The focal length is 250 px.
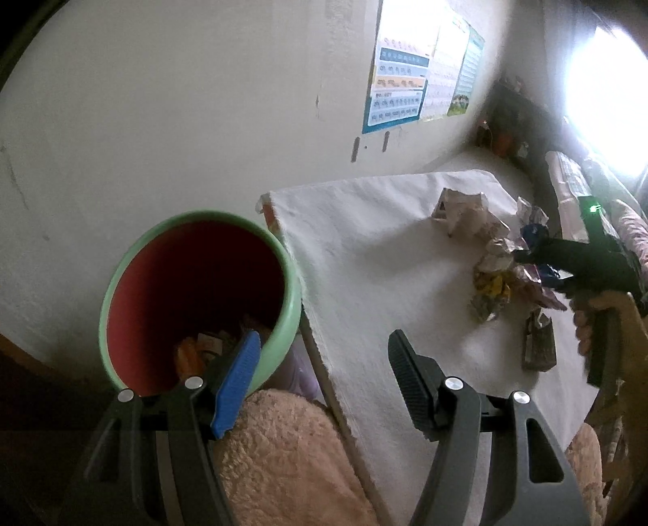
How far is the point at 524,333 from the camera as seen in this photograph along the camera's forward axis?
9.92 inches

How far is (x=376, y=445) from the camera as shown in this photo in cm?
17.7

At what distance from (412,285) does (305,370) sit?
0.15m

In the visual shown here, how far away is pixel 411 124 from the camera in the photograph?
0.83m

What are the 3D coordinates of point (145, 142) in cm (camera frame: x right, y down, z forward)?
(-27.4, -20.0, 26.7)

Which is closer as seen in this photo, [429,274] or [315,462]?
[315,462]

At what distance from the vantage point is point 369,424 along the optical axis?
189mm

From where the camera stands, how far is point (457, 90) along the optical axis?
91.8 centimetres

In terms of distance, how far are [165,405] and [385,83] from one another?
82.4 cm

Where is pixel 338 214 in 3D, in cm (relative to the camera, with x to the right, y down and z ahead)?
(1.9, -8.3, 34.5)

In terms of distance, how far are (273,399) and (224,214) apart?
22.0 centimetres

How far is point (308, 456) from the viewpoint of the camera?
0.476ft

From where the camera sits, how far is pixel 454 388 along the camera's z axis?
2.69 inches

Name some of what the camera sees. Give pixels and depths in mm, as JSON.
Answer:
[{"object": "green-rimmed bin", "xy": [292, 300], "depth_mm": 220}]

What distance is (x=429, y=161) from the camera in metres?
1.22

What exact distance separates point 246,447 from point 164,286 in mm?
270

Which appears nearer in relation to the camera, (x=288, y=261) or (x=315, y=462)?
(x=315, y=462)

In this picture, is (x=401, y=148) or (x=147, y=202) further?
(x=401, y=148)
